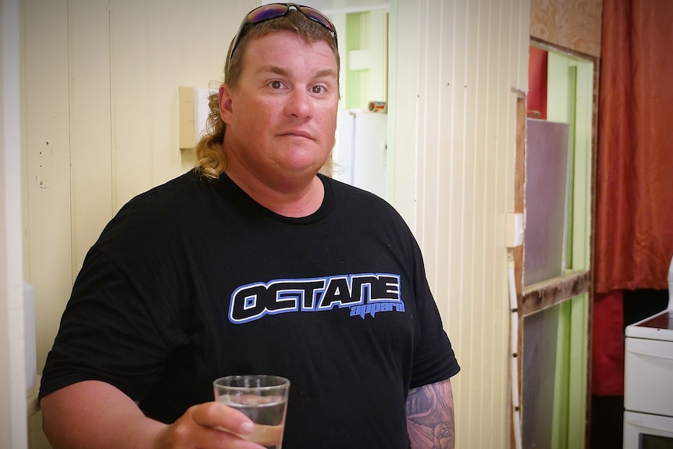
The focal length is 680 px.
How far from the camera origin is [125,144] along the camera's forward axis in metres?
1.38

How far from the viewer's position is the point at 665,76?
11.1 feet

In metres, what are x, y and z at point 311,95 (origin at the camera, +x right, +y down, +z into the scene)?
(-0.05, -0.24, 1.27)

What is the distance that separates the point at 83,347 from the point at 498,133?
78.4 inches

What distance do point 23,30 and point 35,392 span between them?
0.61 m

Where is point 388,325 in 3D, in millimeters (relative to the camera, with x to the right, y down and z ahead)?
(100, 194, 1309)

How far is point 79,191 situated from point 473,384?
1.70 meters

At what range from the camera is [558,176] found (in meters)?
3.37

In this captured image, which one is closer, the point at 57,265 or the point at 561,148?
the point at 57,265

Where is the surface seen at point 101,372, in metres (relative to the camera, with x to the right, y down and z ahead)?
(-0.35, 0.22, 1.01)

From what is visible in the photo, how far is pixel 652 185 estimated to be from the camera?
343 centimetres

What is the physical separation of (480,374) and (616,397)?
1.54 meters

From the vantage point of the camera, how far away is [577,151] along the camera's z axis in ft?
11.6

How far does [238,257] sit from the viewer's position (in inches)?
46.8

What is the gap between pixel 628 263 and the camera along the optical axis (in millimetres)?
3523

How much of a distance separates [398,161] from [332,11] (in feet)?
3.61

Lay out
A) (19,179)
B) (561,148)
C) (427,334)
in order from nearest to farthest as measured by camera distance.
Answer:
(19,179) < (427,334) < (561,148)

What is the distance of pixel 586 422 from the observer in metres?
3.59

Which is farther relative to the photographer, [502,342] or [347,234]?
[502,342]

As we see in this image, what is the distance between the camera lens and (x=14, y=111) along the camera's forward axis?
64cm

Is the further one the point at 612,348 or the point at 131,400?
the point at 612,348

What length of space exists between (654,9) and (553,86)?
23.1 inches

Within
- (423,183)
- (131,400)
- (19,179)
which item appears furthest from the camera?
(423,183)
